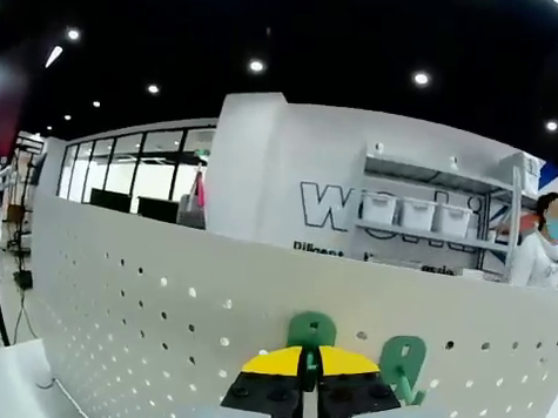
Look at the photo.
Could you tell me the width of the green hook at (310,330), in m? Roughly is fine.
0.03 m

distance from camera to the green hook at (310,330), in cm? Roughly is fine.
13 cm

